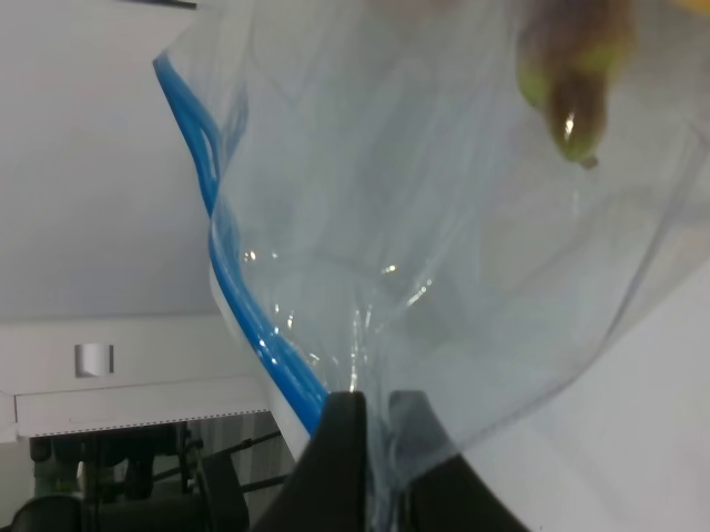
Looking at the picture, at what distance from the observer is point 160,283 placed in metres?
1.08

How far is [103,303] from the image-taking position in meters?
1.10

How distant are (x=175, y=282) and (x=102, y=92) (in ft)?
1.26

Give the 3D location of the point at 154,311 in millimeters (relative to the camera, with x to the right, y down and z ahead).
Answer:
(-343, 76, 1149)

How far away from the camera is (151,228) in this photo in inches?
38.24

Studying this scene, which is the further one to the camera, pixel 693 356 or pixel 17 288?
pixel 17 288

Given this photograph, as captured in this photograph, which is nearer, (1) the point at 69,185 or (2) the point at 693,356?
(2) the point at 693,356

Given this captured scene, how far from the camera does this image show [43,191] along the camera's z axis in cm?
87.9

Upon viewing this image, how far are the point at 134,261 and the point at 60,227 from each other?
12.2 cm

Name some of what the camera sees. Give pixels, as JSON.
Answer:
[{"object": "blue strip", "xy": [240, 300]}]

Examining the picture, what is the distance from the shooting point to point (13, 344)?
1.17 meters

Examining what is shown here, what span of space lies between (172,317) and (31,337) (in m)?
0.24

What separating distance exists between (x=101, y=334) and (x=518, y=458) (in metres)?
1.06

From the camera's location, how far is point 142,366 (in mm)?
1273

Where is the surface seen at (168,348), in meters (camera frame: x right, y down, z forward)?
(-0.349, 0.150, 1.250)

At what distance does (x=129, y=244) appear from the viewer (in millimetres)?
992

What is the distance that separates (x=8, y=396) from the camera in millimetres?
1285
